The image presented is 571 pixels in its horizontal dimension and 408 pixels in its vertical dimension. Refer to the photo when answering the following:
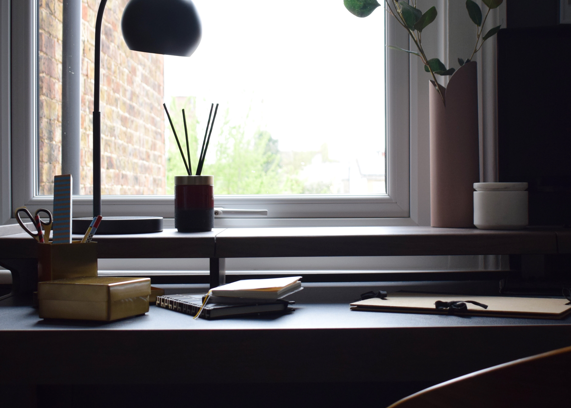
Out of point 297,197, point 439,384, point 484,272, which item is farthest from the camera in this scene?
point 297,197

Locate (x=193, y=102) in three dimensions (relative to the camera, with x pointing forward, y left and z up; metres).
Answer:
(1.68, 0.29, 0.32)

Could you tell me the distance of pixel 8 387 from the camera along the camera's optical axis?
1119 millimetres

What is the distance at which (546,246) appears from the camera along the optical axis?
103 centimetres

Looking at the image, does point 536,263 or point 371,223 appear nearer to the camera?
point 536,263

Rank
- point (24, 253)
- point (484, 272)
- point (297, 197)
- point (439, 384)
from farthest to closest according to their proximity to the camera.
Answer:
1. point (297, 197)
2. point (484, 272)
3. point (24, 253)
4. point (439, 384)

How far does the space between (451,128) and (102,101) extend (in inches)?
44.2

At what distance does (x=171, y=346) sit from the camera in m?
0.83

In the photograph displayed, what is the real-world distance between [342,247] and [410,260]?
0.47 metres

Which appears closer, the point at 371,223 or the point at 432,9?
the point at 432,9

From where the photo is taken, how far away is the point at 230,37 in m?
1.66

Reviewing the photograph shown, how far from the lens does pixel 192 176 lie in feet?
4.13

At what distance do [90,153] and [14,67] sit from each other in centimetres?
33

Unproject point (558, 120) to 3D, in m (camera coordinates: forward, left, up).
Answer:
(1.20, -0.66, 0.20)

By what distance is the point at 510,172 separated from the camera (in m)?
1.23

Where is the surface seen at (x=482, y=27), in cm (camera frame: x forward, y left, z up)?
(128, -50, 45)

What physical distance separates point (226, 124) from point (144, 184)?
33cm

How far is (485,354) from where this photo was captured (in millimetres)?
789

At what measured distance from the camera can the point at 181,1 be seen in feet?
4.17

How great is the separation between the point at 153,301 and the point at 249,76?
2.72ft

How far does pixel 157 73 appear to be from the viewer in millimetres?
1703

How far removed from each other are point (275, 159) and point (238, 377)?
93 centimetres

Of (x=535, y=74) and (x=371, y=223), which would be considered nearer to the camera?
(x=535, y=74)
